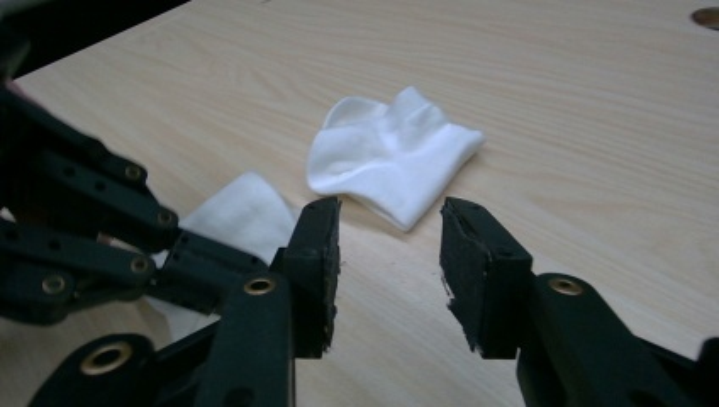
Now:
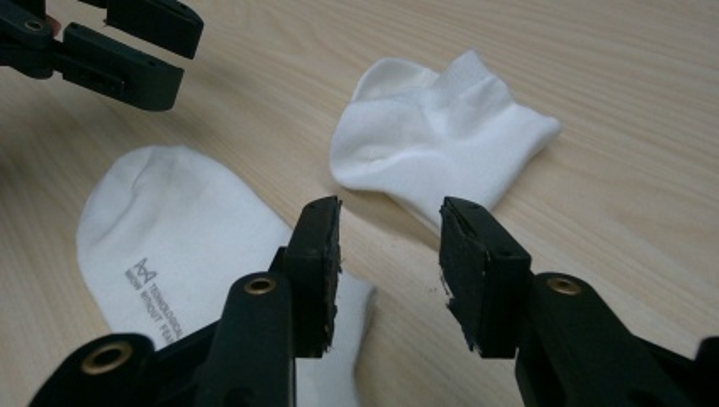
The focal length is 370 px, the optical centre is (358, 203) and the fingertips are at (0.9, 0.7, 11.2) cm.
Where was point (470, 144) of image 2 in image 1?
[415, 155]
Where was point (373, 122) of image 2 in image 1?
[339, 143]
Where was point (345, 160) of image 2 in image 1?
[319, 174]
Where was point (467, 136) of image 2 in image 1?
[413, 149]
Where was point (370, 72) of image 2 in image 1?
[335, 108]
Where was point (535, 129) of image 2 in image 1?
[463, 140]
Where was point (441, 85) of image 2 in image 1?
[391, 114]
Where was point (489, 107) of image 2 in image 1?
[428, 127]
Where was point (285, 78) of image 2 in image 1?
[270, 120]
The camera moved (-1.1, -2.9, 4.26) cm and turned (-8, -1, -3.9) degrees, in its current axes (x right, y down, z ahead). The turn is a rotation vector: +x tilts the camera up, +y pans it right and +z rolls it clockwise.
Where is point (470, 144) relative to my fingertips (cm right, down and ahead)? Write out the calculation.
Same point in image 1: (415, 155)
Lens distortion: small
Corrected for the turn = (415, 155) rotated by (8, 1, 3.9) degrees = (428, 105)
Shift in x = 428 - 470 = -42 px
Pixels from centre = 428 - 358 = 70 px
Depth = (focal length * move right - pixels from centre * move ahead) / shift = (370 * (-1.1) - 70 * 4.26) / (-42) = (-407 - 298.2) / (-42) = -705.2 / (-42) = 16.8 cm
Right of the camera = (x - centre x) * depth / focal length = (470 - 358) * 16.8 / 370 = 5.1 cm
Down from the camera = (y - centre y) * depth / focal length = (144 - 203) * 16.8 / 370 = -2.7 cm
Offset = (right, down, depth) - fingertips = (5.1, -2.7, 16.8) - (0.9, 0.7, 11.2) = (4.2, -3.4, 5.6) cm
If I closed now, would that point be between the fingertips? no
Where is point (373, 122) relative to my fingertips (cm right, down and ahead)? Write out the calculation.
Same point in image 1: (339, 143)
Lens distortion: small
Corrected for the turn = (339, 143) rotated by (8, 1, 3.9) degrees = (351, 87)
Shift in y = 87 - 122 = -35 px
Pixels from centre = 87 - 203 = -116 px
Depth = (focal length * move down - pixels from centre * move ahead) / shift = (370 * (-2.9) - (-116) * 4.26) / (-35) = (-1073 - (-494.16)) / (-35) = -578.84 / (-35) = 16.5 cm
Right of the camera = (x - centre x) * depth / focal length = (373 - 358) * 16.5 / 370 = 0.7 cm
Down from the camera = (y - centre y) * depth / focal length = (122 - 203) * 16.5 / 370 = -3.6 cm
Offset = (right, down, depth) - fingertips = (0.7, -3.6, 16.5) - (0.9, 0.7, 11.2) = (-0.2, -4.3, 5.3) cm
If I closed now, would that point be between the fingertips? no
